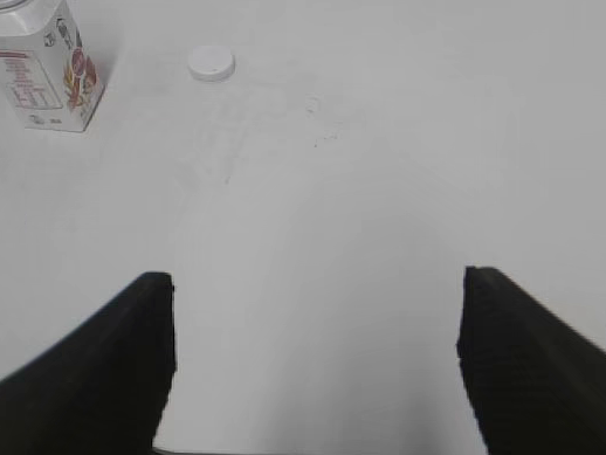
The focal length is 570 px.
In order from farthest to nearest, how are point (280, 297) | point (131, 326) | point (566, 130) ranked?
point (566, 130) > point (280, 297) > point (131, 326)

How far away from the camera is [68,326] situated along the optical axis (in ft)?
1.167

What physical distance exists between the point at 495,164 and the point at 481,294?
0.337 m

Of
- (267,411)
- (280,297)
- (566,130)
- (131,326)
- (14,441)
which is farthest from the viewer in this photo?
(566,130)

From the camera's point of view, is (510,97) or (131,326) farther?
(510,97)

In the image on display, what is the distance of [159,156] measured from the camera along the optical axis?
0.426m

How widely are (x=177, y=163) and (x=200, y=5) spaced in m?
0.187

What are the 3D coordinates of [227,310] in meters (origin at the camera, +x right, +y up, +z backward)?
(-0.046, -0.051, -0.359)

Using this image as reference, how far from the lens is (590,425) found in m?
0.071

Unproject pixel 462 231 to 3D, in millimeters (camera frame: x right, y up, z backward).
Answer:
(109, -2, -390)

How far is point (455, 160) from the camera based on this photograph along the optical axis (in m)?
0.423

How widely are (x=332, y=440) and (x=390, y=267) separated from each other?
11.3 cm

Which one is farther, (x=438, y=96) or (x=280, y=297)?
(x=438, y=96)

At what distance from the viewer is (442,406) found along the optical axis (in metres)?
0.328

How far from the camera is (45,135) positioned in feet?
1.439

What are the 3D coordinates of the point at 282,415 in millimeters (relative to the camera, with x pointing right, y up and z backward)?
(-11, -104, -326)

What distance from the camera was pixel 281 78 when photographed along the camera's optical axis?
18.52 inches

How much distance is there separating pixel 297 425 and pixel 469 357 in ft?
0.737

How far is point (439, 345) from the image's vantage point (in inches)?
13.65

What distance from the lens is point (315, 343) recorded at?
1.142ft

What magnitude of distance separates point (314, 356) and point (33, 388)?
273mm

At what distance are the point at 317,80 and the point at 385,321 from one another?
216mm

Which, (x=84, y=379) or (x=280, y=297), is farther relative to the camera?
(x=280, y=297)
